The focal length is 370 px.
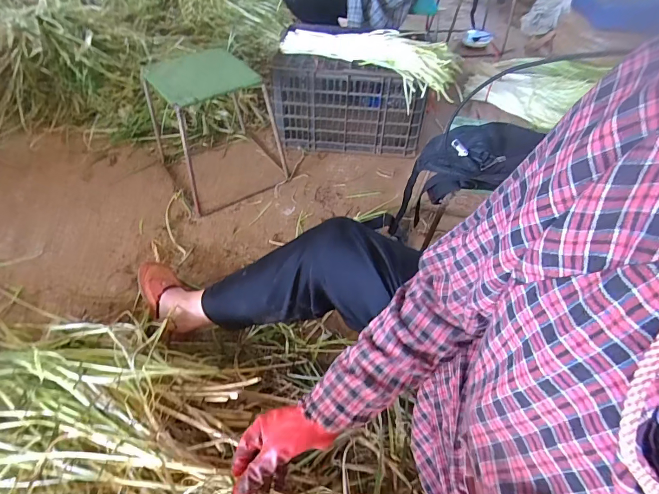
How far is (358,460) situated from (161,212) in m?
0.801

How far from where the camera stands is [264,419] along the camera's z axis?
0.443 meters

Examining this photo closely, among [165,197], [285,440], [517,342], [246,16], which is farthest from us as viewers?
[246,16]

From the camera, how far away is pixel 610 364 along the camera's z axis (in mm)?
188

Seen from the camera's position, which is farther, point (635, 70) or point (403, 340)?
point (403, 340)

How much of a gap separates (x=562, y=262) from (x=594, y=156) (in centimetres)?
5.6

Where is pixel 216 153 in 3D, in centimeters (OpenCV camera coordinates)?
(-37.4, -30.9, 124.1)

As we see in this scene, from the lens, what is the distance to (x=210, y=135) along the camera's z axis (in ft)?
4.230

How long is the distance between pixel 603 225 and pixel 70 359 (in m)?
0.757

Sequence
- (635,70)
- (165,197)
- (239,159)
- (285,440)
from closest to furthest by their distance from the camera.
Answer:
(635,70), (285,440), (165,197), (239,159)

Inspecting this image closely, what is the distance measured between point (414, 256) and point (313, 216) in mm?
509

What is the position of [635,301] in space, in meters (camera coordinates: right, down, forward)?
(0.140, 0.025, 0.171)

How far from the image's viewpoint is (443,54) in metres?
1.062

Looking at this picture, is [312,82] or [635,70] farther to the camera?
[312,82]

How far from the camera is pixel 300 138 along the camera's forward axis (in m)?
1.217

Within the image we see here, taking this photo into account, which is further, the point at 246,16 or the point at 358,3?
the point at 246,16

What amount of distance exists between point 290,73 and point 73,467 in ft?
3.363

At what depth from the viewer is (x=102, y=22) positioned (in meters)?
1.418

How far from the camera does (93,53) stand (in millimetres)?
1346

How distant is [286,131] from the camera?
1208 mm

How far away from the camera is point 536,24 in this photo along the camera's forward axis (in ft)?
5.784

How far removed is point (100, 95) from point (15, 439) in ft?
3.996

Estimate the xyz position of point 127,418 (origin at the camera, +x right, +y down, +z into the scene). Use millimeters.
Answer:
(-295, 251, 547)
